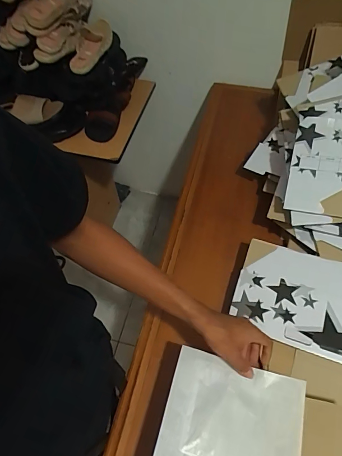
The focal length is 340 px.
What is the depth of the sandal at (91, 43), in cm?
99.0
